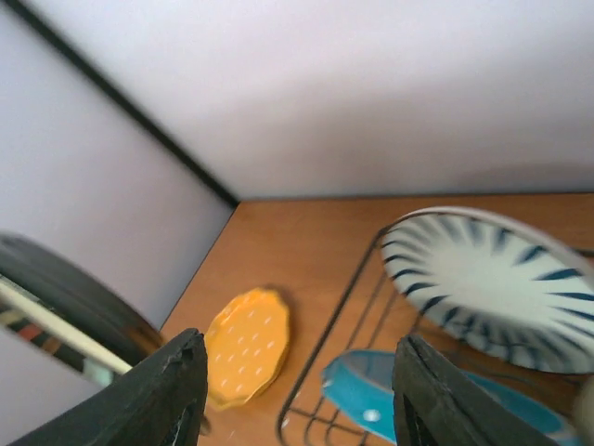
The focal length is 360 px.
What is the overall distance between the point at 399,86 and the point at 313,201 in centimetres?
35.1

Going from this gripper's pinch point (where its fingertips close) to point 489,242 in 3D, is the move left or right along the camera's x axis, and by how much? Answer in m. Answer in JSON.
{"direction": "right", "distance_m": 0.152}

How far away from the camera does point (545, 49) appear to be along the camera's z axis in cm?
32.5

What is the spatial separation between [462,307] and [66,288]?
352 millimetres

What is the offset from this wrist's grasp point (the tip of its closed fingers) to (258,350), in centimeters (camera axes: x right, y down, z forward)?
(-6.2, 17.2, 47.7)

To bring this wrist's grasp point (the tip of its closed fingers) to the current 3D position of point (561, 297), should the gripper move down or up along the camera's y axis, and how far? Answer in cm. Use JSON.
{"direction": "down", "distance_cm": 2.5}

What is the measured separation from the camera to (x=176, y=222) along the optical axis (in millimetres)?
894

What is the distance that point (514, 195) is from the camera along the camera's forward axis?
0.481m

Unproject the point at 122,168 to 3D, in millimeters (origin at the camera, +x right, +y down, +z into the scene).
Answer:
(-386, -117, 804)

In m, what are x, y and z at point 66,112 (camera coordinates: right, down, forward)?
(-0.465, -0.219, 0.726)

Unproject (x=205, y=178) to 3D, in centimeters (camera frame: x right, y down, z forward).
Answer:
(-23.1, -10.7, 92.1)

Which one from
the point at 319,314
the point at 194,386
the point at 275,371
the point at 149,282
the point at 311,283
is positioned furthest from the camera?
the point at 149,282

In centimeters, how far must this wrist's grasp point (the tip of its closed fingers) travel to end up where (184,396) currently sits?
3.1

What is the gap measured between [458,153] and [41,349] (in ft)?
1.634

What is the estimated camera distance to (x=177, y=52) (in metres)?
0.564

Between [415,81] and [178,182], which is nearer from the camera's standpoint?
[415,81]

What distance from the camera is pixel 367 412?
0.770 feet

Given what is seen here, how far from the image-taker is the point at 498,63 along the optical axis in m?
0.353

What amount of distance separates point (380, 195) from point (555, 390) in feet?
1.251

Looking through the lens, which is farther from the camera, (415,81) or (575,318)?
(415,81)

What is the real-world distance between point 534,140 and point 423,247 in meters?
0.197

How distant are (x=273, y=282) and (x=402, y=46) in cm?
43.9

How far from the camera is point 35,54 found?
68.8cm

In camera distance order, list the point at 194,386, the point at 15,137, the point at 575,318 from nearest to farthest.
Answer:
the point at 194,386 → the point at 575,318 → the point at 15,137

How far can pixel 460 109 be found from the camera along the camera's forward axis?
0.416 meters

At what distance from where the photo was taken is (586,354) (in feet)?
0.956

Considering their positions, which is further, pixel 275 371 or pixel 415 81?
pixel 275 371
